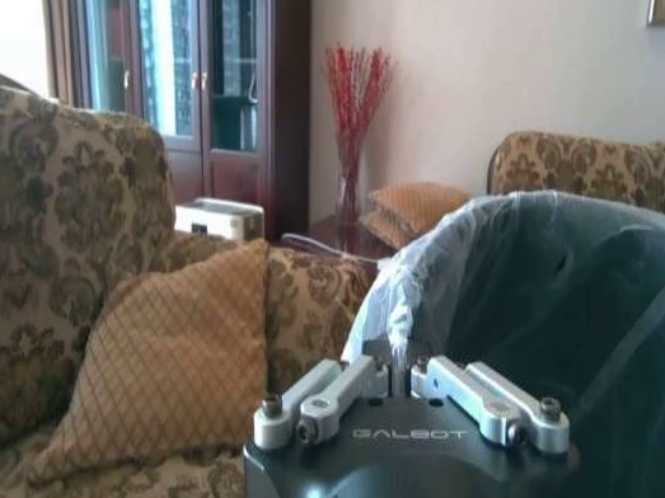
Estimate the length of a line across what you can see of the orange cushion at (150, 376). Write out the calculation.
True size ≈ 39.3 cm
Endpoints: (133, 278), (165, 456)
Size in pixels = √((165 - 133)² + (456 - 278)²) = 181 px
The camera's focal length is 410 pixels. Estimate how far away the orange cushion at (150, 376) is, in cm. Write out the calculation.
Depth = focal length × true size / size in pixels = 410 × 39.3 / 181 = 89.0 cm
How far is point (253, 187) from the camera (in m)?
2.30
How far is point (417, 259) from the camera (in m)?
0.23
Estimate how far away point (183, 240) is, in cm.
126.8
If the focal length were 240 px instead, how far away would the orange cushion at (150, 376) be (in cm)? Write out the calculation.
Depth = focal length × true size / size in pixels = 240 × 39.3 / 181 = 52.1 cm
